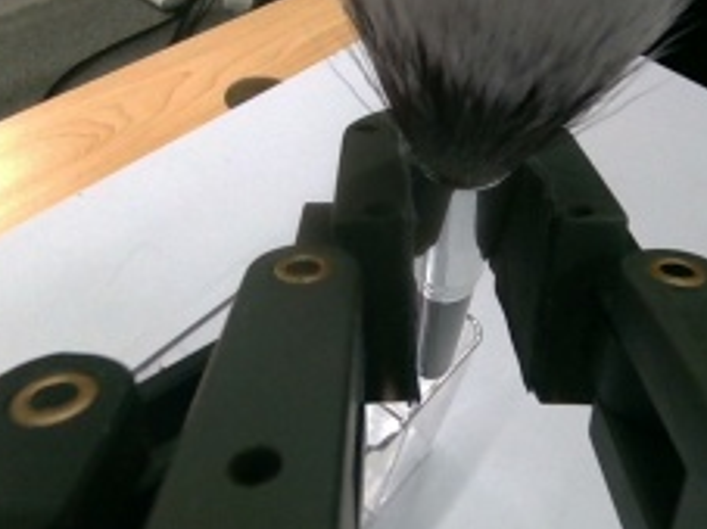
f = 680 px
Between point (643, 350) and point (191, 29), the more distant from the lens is point (191, 29).
